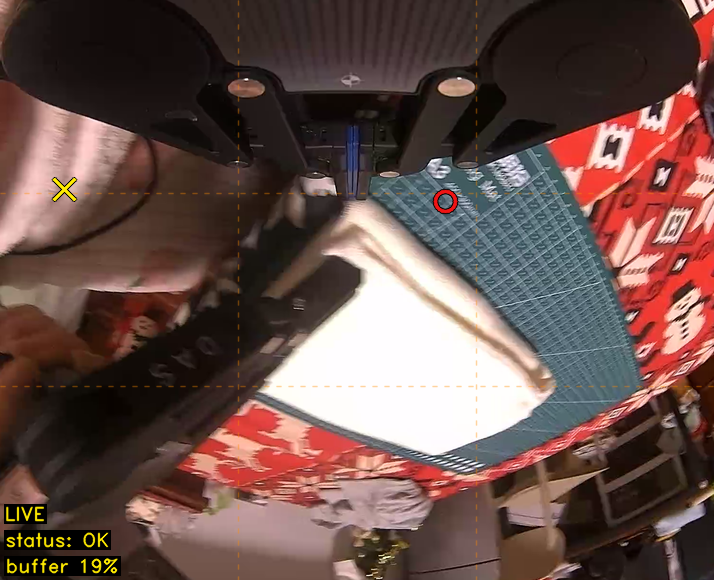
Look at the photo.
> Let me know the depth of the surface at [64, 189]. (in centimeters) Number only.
13.5
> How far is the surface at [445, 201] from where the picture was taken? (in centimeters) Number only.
17.9
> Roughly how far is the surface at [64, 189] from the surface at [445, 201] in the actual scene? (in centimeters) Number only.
20.6
